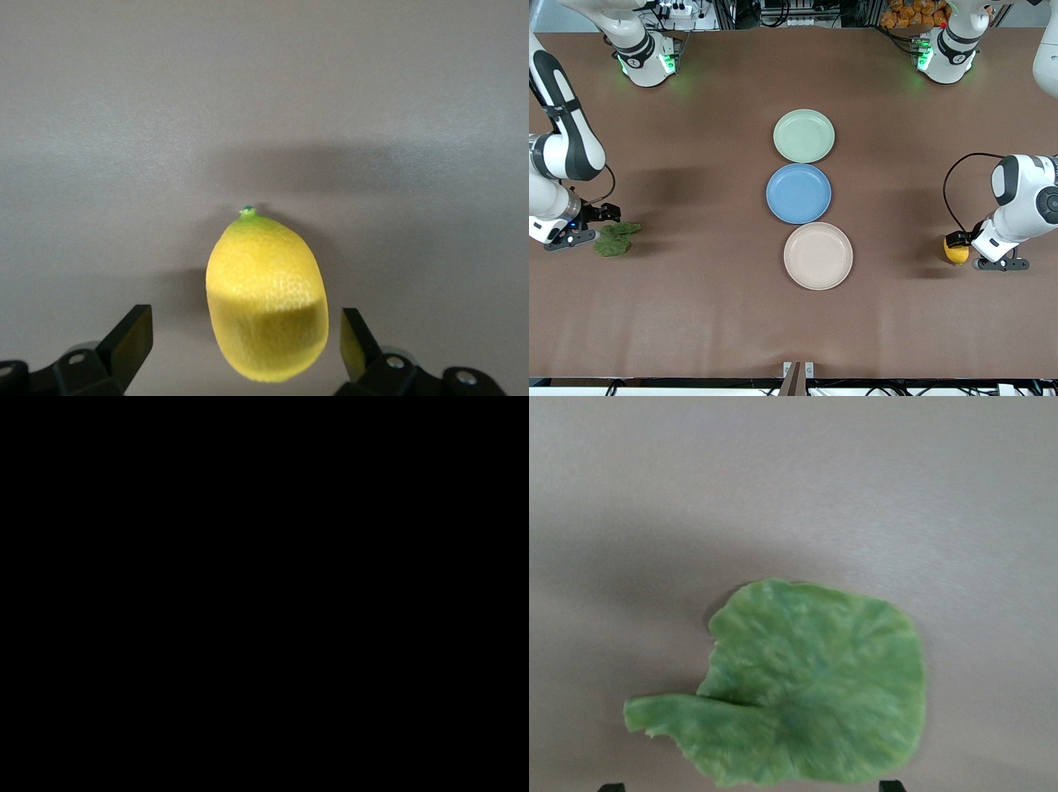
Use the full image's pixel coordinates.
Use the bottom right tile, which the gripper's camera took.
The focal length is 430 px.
sideways and vertical correction to aim the gripper at the flat dark green lettuce leaf at x=796, y=688? Use meters. Digits only. Use signs: + is right and down.
=> [0.019, -0.026]
What's the along-axis gap between the gripper tips and the flat dark green lettuce leaf at x=796, y=688? Use meters. Digits only.
=> 0.052
